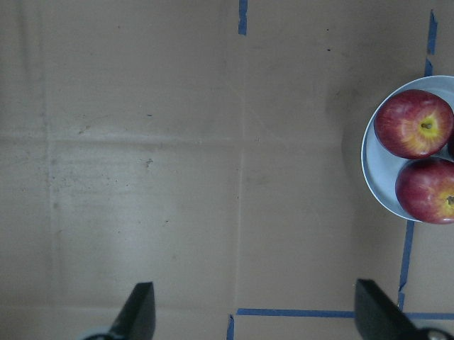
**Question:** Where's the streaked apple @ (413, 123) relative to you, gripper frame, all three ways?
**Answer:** Right by 186 mm, up by 88 mm, forward by 206 mm.

